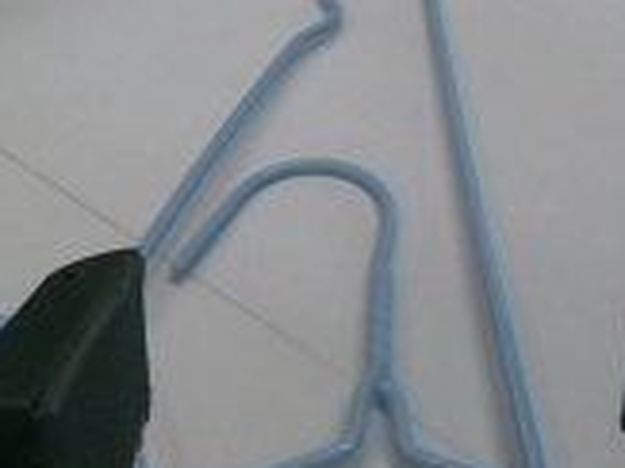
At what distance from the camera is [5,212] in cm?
25.0

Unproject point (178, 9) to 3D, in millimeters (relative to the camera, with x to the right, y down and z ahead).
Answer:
(-51, -85, 319)

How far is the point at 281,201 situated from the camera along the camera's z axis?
0.800ft

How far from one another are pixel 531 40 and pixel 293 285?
0.428 feet

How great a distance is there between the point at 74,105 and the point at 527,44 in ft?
0.508

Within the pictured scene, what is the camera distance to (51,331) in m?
0.080

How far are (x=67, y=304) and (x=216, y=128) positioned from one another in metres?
0.188

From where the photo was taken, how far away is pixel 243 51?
297mm

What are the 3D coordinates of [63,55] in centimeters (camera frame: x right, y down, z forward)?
(-9.0, -6.4, 30.4)

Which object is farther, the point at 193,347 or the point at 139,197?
the point at 139,197

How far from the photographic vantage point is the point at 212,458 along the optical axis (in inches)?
7.41

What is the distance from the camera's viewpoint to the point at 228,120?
10.49 inches

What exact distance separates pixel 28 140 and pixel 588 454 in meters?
0.195

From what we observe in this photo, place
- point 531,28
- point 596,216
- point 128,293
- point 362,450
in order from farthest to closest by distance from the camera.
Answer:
point 531,28, point 596,216, point 362,450, point 128,293

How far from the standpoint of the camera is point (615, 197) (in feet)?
0.766

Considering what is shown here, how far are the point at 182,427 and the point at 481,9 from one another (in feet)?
0.622

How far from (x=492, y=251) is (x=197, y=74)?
12.5 cm

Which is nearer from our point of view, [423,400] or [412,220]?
[423,400]

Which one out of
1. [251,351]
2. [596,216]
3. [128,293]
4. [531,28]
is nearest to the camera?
[128,293]

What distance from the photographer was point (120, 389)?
88 mm

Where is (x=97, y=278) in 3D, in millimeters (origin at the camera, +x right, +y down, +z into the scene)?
(-24, 5, 92)

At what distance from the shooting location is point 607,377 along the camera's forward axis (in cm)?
19.4

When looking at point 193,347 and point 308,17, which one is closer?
point 193,347
